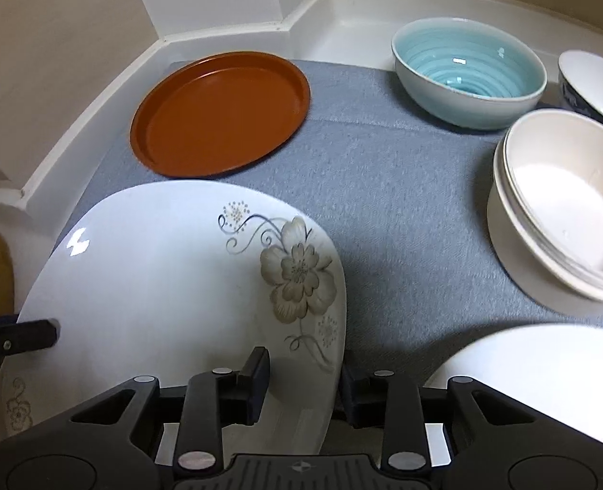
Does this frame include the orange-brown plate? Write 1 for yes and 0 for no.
1
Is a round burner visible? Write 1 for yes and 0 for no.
0
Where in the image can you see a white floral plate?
(173, 297)
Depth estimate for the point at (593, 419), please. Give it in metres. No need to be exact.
0.12 m
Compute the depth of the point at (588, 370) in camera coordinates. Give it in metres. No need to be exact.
0.12 m
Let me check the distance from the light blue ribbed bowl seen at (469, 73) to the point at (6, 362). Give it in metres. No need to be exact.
0.40 m
